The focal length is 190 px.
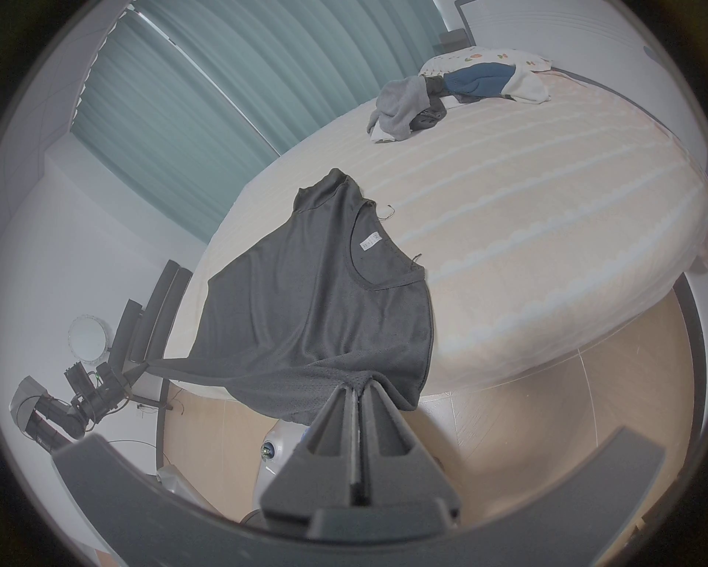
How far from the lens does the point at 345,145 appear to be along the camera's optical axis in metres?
0.578

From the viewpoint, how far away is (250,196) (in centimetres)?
99.4

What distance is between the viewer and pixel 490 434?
13.71 inches

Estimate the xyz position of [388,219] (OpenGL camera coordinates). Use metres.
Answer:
(0.055, 0.100, -0.287)

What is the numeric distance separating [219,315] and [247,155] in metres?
1.652

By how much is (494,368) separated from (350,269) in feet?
0.740

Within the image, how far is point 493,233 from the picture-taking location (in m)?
0.187

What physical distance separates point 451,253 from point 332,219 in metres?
0.214

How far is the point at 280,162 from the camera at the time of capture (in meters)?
1.057

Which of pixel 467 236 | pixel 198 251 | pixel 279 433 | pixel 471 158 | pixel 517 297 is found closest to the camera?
pixel 517 297

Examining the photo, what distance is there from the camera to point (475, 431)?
37.3cm

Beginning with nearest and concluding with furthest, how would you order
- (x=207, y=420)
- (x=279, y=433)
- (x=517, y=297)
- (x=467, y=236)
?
(x=517, y=297), (x=467, y=236), (x=279, y=433), (x=207, y=420)

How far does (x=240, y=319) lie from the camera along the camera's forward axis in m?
0.362

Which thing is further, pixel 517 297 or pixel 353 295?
pixel 353 295

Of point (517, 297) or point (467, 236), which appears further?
point (467, 236)

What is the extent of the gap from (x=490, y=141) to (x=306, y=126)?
1514 millimetres

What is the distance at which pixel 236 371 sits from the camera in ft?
0.912

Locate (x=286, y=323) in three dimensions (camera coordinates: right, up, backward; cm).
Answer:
(-10.3, -6.2, -28.3)

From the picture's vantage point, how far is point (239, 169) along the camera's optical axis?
1463 millimetres

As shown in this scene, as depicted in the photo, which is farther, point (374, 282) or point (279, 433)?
point (279, 433)

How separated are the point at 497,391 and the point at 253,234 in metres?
0.873

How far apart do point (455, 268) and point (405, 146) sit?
1.142 feet

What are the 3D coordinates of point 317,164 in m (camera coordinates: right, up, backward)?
(-0.127, 0.421, -0.605)
